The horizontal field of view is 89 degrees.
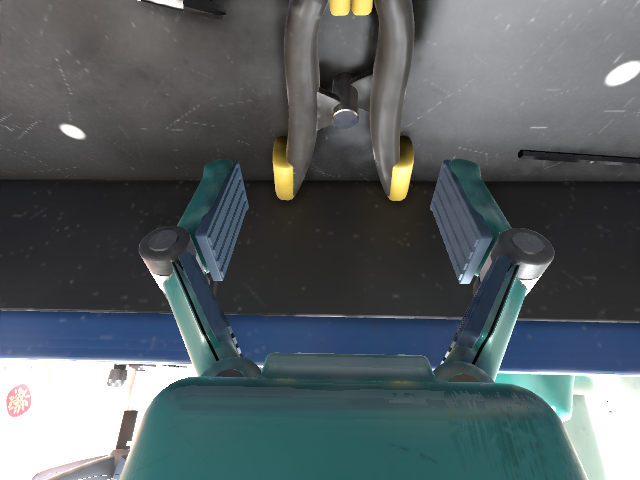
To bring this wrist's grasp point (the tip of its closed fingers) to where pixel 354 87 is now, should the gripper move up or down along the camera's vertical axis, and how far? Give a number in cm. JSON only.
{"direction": "up", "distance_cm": 5.5}

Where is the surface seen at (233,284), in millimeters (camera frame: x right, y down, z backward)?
(-57, 30, -216)

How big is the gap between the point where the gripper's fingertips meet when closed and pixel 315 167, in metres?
0.10

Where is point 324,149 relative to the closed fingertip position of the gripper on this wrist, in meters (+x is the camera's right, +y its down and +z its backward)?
(-0.005, -0.040, -0.080)

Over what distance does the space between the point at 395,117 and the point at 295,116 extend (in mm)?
49

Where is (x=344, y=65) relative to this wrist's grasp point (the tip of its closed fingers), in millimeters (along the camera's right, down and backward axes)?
(4, -65, -24)

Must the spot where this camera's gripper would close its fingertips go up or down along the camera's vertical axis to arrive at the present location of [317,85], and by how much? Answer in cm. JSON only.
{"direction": "up", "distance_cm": 4.9}

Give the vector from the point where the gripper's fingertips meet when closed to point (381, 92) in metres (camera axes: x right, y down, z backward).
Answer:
(0.019, -0.046, -0.010)

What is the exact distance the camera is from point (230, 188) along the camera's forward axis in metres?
0.12

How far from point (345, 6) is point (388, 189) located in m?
0.12

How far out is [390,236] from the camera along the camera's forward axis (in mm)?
227

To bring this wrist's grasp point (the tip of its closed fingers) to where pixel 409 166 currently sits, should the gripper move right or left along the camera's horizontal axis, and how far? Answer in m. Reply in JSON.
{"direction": "right", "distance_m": 0.045}

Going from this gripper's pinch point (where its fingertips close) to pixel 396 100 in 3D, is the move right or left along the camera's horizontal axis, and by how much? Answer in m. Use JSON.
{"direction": "right", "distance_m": 0.027}

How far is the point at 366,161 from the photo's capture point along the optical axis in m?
0.23

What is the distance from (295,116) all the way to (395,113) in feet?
0.16

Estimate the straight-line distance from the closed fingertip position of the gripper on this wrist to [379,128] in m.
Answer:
0.05

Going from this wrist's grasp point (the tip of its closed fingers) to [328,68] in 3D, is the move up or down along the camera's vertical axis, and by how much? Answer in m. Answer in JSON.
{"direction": "up", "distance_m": 0.065}

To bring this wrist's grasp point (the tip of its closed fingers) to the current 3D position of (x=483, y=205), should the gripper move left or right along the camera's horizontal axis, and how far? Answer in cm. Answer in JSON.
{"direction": "right", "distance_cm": 4.6}

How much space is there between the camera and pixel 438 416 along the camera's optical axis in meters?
0.05

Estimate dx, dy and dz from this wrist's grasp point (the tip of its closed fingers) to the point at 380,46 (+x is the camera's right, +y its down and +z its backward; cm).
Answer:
(1.6, -5.7, 0.6)
